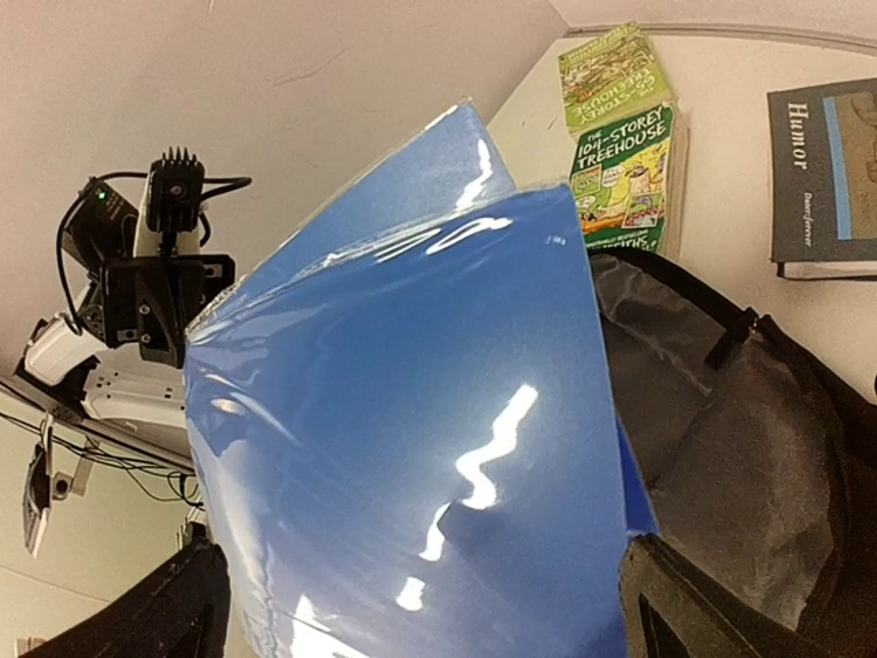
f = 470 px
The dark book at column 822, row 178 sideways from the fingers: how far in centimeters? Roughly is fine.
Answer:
29 right
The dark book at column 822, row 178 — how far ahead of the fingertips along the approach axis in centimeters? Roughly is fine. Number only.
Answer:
21
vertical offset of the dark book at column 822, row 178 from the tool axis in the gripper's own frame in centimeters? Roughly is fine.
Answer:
7 up
